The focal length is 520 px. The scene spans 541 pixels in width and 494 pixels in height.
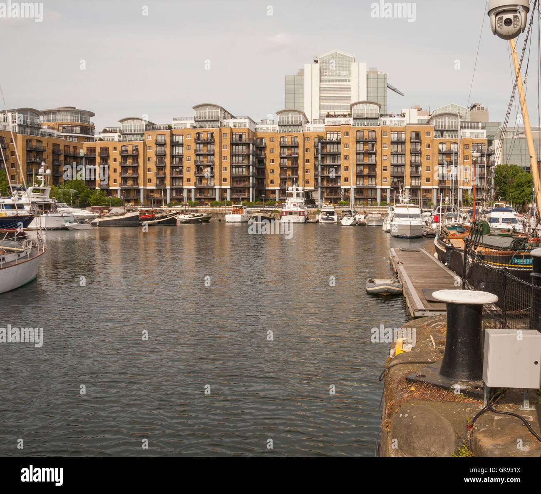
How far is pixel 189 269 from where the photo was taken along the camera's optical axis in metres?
32.3

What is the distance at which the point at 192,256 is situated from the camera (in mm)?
39938

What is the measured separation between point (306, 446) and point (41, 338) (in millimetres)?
10367

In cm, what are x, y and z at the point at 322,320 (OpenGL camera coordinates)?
(184, -259, -1844)

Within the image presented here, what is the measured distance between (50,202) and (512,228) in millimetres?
62254

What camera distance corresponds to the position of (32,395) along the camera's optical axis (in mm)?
11602

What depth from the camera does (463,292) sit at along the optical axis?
8.03 m

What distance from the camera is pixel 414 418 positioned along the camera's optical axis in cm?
710

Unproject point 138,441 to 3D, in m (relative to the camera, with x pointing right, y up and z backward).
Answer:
(-2.38, -3.52, -9.47)

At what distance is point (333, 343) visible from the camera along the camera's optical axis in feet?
50.8

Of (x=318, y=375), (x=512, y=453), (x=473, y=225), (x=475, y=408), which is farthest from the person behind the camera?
(x=473, y=225)

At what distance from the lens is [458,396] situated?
7.81 metres

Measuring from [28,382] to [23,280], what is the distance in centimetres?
1409

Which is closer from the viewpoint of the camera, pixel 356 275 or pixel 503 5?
pixel 503 5

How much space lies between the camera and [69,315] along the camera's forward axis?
19453 mm

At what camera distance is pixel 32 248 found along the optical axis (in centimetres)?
2836

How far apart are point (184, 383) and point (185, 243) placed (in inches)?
1616

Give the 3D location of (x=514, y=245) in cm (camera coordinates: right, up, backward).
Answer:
(859, 5, -1841)

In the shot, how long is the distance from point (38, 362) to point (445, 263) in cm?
2268

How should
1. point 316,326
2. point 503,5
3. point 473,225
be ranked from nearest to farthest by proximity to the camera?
point 503,5, point 316,326, point 473,225

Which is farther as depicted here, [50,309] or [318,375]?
[50,309]

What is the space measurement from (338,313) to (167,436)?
10.7 meters
